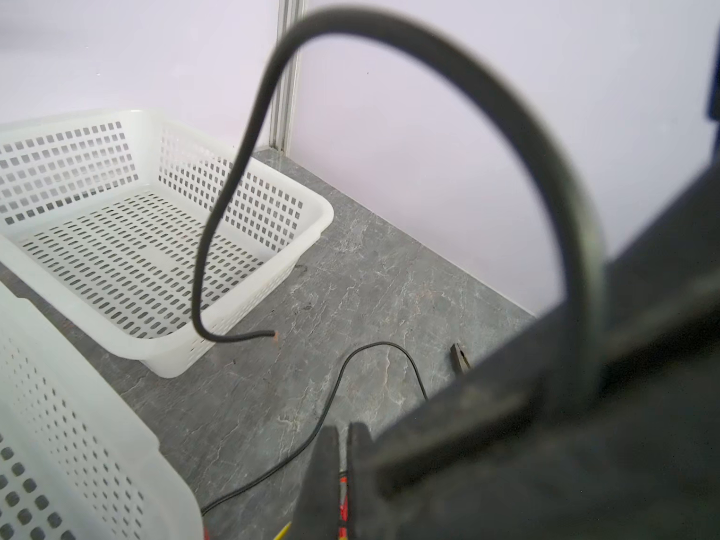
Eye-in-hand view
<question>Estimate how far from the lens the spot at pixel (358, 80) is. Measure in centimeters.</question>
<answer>58.3 centimeters</answer>
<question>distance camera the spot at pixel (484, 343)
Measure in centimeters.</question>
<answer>44.1 centimeters</answer>
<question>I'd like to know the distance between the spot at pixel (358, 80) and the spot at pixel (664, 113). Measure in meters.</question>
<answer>0.435 meters</answer>
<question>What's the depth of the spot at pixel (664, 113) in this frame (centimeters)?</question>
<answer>40.6 centimeters</answer>
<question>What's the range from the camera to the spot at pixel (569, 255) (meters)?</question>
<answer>0.038 meters</answer>
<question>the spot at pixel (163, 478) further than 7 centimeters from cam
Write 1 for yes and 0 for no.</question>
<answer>1</answer>
